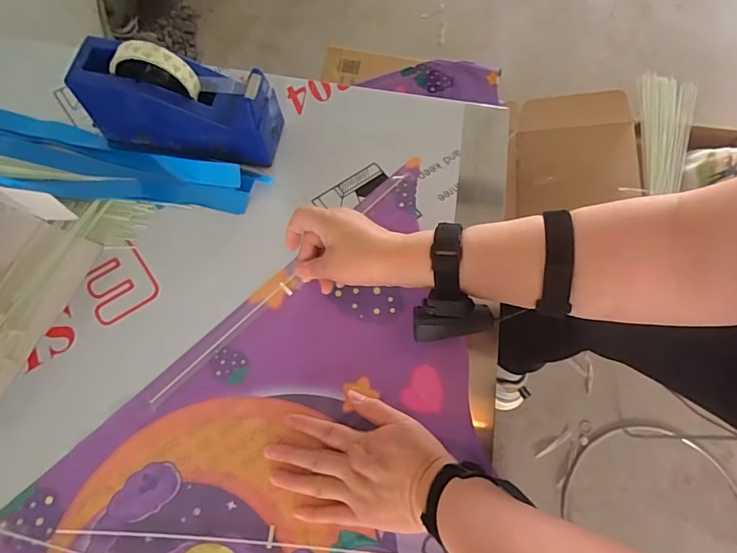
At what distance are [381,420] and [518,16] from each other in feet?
3.995

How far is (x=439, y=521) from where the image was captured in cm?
33.9

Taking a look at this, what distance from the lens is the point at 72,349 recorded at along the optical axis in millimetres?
455

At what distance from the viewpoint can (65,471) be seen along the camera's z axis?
0.416 metres

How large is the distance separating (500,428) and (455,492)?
58.4 cm

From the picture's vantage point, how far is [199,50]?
3.768 ft

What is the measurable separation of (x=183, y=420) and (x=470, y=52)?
45.45 inches

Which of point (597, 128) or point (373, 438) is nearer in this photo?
point (373, 438)

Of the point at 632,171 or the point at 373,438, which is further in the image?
the point at 632,171

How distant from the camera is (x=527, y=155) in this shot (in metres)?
1.049

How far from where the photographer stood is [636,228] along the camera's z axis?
32.2cm

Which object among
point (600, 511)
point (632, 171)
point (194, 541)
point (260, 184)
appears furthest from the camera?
point (632, 171)

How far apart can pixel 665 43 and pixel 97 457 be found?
4.978ft

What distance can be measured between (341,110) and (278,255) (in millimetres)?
205

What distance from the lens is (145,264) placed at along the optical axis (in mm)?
488

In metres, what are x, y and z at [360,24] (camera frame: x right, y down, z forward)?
(-0.021, -0.658, 1.165)

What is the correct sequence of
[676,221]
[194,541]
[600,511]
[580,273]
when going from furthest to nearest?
[600,511] → [194,541] → [580,273] → [676,221]

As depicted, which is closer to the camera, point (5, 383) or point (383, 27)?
point (5, 383)

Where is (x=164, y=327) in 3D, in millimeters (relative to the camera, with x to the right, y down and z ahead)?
(-215, 54, 470)

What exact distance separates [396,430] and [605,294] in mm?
210

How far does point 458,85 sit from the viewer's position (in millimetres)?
968

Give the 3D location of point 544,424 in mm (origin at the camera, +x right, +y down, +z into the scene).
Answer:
(340, 287, 864)

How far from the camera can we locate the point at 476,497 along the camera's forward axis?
0.321m
